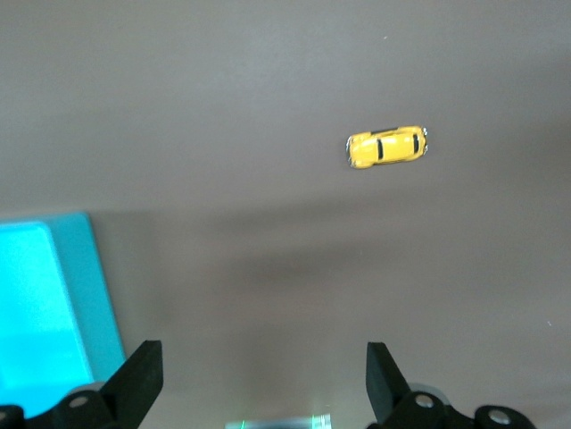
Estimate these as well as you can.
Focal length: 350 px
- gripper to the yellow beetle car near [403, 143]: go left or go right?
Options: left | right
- right
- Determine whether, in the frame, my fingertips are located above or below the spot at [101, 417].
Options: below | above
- above
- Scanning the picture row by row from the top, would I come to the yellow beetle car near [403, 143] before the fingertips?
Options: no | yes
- yes
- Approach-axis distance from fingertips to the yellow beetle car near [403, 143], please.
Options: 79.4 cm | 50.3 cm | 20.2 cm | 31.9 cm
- 31.9 cm
